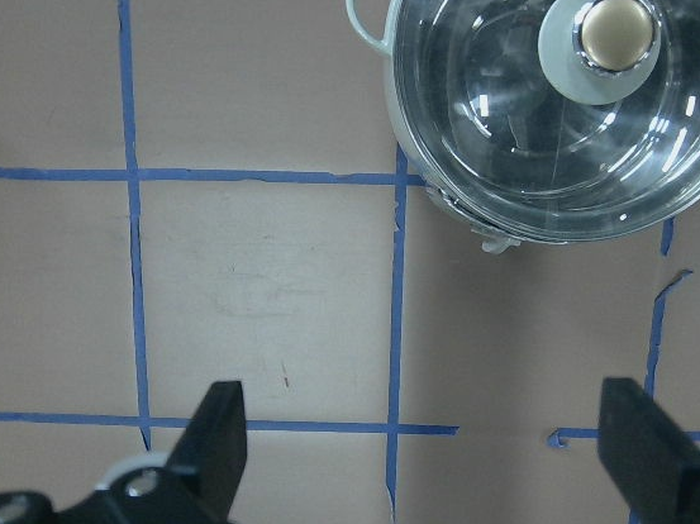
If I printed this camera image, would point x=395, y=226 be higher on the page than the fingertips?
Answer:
Yes.
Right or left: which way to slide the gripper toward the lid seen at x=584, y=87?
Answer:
Right.
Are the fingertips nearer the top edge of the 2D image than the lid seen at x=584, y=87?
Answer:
No.
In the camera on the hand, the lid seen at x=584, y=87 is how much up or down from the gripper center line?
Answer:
Up: 9.2 cm.
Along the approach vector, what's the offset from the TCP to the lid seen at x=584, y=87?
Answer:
Around 19.9 cm.
